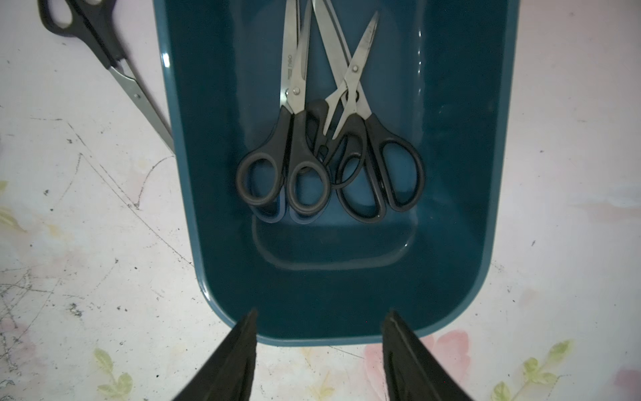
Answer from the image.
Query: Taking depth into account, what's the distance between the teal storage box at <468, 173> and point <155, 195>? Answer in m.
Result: around 0.226 metres
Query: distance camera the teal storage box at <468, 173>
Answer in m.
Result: around 0.131 metres
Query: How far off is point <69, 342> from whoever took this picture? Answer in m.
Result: around 0.206 metres
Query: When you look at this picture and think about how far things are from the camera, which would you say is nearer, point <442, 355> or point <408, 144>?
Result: point <408, 144>
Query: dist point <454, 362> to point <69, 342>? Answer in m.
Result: around 0.361 metres
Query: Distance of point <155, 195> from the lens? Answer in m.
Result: around 0.183 metres
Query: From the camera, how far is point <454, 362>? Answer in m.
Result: around 0.217 metres
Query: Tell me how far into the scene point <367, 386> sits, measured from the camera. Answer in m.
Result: around 0.221 metres
